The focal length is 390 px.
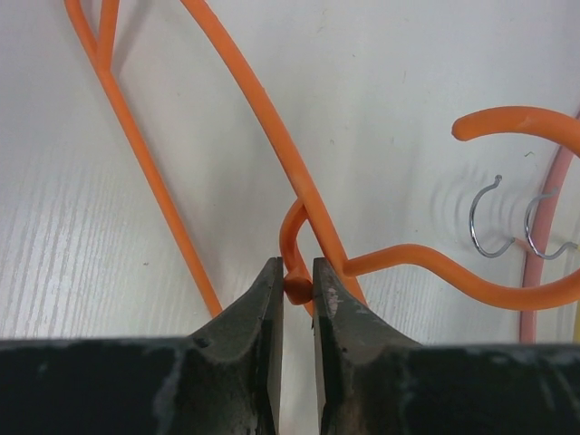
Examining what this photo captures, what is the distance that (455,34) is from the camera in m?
0.273

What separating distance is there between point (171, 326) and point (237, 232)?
0.061 m

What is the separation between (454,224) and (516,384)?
258 mm

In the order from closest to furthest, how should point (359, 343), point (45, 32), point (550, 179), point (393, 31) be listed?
point (359, 343)
point (45, 32)
point (393, 31)
point (550, 179)

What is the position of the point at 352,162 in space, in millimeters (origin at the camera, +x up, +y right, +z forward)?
(35, 40, 246)

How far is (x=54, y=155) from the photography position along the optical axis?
194mm

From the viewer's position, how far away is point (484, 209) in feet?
0.914

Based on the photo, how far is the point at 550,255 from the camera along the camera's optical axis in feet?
0.977

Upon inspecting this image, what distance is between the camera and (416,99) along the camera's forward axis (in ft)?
0.857

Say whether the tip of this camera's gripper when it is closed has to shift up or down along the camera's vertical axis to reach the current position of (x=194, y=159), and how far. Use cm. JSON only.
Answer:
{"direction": "up", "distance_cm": 5.1}

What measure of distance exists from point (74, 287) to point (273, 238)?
0.104 m

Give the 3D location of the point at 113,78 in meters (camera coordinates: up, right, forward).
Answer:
(0.071, -0.090, 0.202)

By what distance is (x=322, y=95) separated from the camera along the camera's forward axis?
0.787 ft

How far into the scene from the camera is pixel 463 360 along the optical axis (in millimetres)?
33

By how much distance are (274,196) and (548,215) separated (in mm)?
220

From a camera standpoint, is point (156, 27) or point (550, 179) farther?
point (550, 179)

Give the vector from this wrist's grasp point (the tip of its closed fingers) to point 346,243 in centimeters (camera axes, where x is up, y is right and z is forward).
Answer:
(0.3, 3.2, 9.4)

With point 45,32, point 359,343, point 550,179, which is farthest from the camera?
point 550,179

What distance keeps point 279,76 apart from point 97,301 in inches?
6.23

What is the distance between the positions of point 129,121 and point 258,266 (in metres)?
0.103

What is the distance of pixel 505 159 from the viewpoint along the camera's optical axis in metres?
0.285

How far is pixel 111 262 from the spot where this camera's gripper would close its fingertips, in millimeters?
108

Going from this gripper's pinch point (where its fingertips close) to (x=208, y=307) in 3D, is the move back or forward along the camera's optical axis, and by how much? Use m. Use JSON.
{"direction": "forward", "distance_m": 0.066}

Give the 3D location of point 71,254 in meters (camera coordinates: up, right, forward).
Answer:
(-0.018, -0.108, 0.196)

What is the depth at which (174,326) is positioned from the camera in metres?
0.211

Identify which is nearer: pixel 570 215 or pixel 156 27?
pixel 156 27
